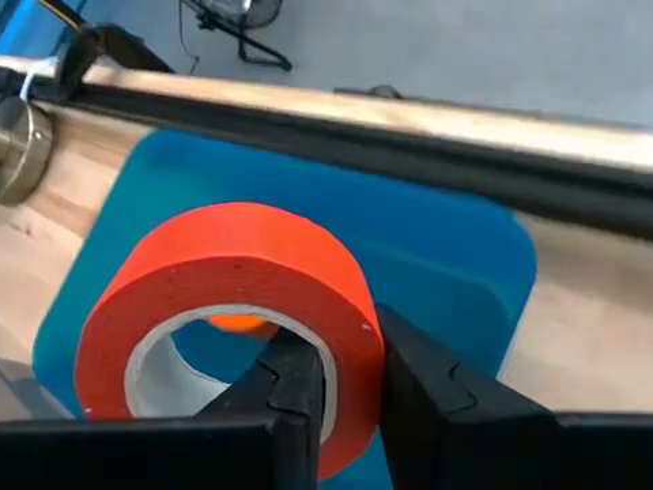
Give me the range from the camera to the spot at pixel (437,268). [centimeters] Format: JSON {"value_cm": 19.0}
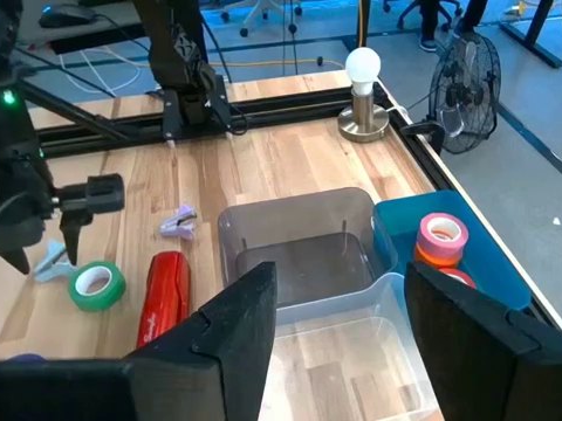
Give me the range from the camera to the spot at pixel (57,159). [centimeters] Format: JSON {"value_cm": 70.3}
